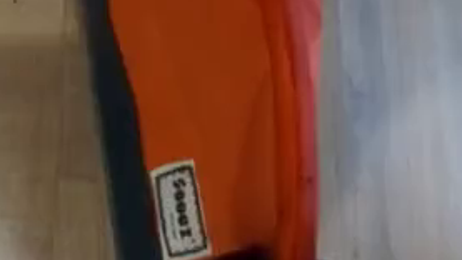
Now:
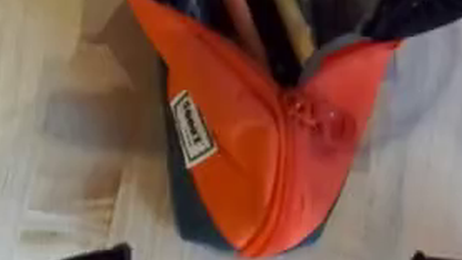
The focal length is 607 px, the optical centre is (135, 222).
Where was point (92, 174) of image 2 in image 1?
out of view
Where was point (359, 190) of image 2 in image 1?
[339, 244]
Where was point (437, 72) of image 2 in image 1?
[399, 85]
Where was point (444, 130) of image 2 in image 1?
[419, 153]
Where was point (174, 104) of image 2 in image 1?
moved
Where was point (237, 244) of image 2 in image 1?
moved
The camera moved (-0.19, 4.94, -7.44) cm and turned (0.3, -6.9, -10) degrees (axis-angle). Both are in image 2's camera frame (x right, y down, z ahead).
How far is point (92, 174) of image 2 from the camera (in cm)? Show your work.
Match in image 1: out of view, so can't triangulate
Depth by eye ≈ 33.7 cm
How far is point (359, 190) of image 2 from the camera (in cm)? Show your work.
Match in image 1: (339, 244)
Lens distortion: small
Corrected for the turn = (339, 244) rotated by (-0.3, 6.9, 10) degrees = (416, 292)
Shift in y = 292 − 190 = 102 px
Pixels from centre = 292 − 222 = 70 px
Depth = (focal length × move down − pixels from centre × move ahead) / shift = (607 × 4.94 − 70 × (-7.44)) / 102 = (2998.58 − (-520.8)) / 102 = 3519.38 / 102 = 34.5 cm
